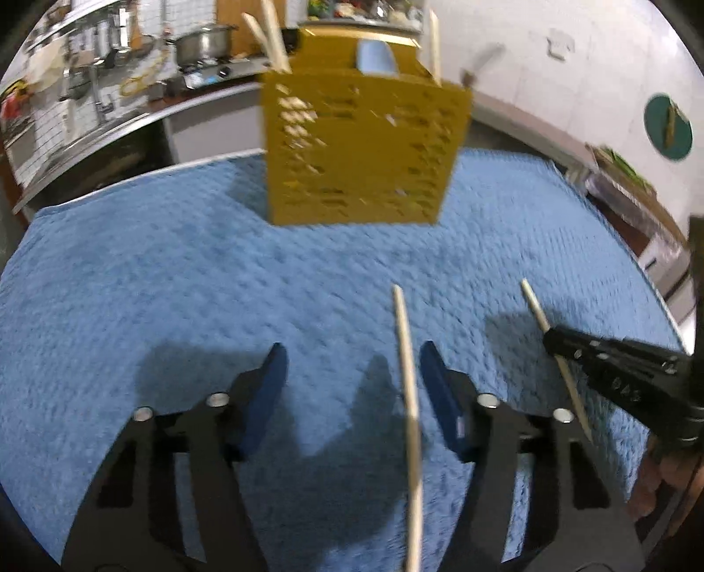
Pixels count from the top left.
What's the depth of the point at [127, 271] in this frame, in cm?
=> 17.9 cm
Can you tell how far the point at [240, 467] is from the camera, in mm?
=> 107 mm
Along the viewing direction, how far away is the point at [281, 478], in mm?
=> 107 mm
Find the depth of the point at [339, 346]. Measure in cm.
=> 16.1 cm
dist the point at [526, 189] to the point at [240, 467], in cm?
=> 46.7 cm
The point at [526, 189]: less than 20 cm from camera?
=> No
